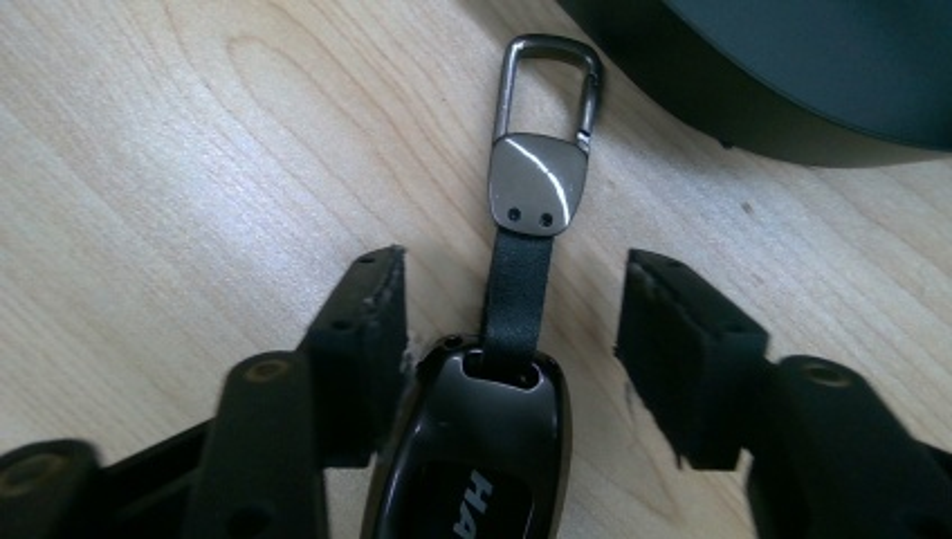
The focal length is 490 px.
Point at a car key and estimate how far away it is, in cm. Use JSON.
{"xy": [470, 477], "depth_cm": 8.6}
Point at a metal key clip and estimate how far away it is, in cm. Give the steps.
Location: (537, 162)
Endpoints: (526, 231), (558, 37)
Span in the image = √((558 − 526)² + (231 − 37)²) = 197 px
Physical span ≈ 4.3 cm
Depth = focal length × physical span ÷ span in the image = 490 × 4.3 ÷ 197 = 10.7 cm
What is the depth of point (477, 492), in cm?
8.6
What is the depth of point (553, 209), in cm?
10.1
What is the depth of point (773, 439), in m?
0.063
